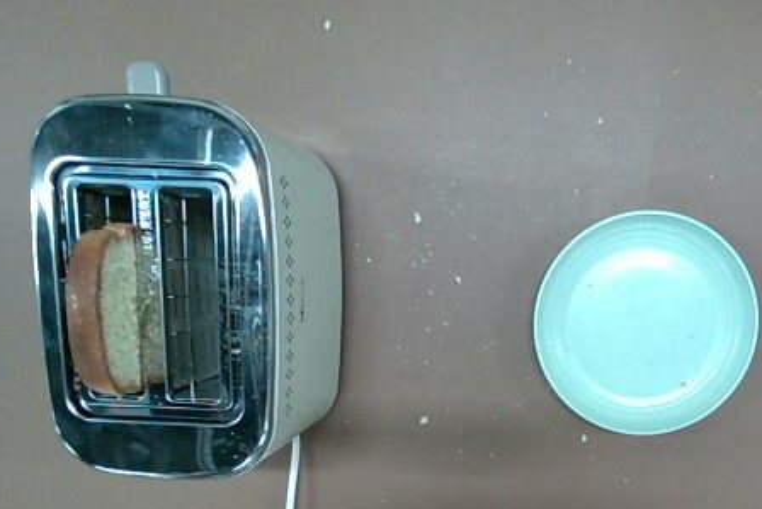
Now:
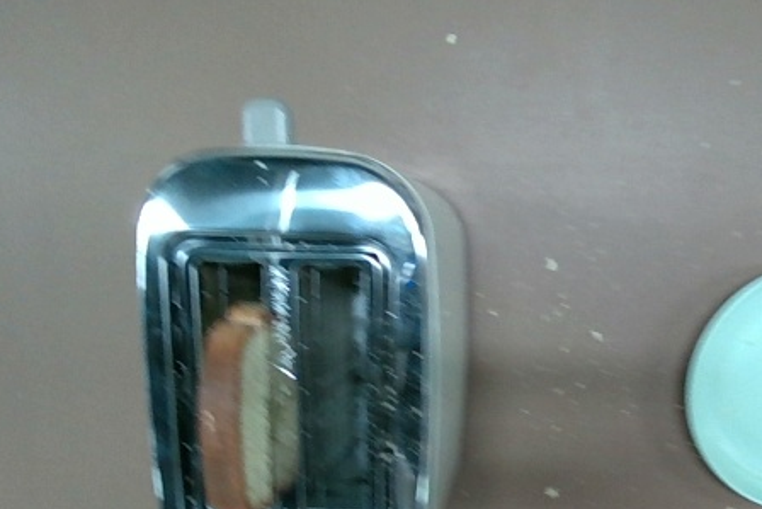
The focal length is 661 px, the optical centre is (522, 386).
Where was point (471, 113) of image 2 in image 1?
[345, 87]
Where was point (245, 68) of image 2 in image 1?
[151, 48]
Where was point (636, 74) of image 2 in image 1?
[484, 54]
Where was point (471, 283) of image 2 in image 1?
[349, 234]
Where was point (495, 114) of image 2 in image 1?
[366, 89]
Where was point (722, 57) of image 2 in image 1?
[556, 40]
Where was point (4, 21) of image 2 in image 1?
out of view
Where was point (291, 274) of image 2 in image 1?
[155, 197]
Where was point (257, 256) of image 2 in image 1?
[127, 181]
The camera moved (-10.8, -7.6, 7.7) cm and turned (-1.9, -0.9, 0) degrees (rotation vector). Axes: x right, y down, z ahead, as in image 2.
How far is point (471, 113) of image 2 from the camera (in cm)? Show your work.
Match in image 1: (345, 87)
Lens distortion: small
With the camera's turn undone = (345, 87) rotated by (1.9, 0.9, 0) degrees = (353, 61)
Disparity in x = 353 - 471 = -118 px
Pixels from centre = 353 - 522 = -169 px
Depth = (focal length * move right - pixels from centre * move ahead) / disparity = (661 * (-10.8) - (-169) * 7.7) / (-118) = (-7138.8 - (-1301.3)) / (-118) = -5837.5 / (-118) = 49.5 cm
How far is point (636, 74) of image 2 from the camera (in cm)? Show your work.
Match in image 1: (484, 54)
Lens distortion: small
With the camera's turn undone = (484, 54) rotated by (1.9, 0.9, 0) degrees = (494, 26)
Disparity in x = 494 - 636 = -142 px
Pixels from centre = 494 - 522 = -28 px
Depth = (focal length * move right - pixels from centre * move ahead) / disparity = (661 * (-10.8) - (-28) * 7.7) / (-142) = (-7138.8 - (-215.6)) / (-142) = -6923.2 / (-142) = 48.8 cm
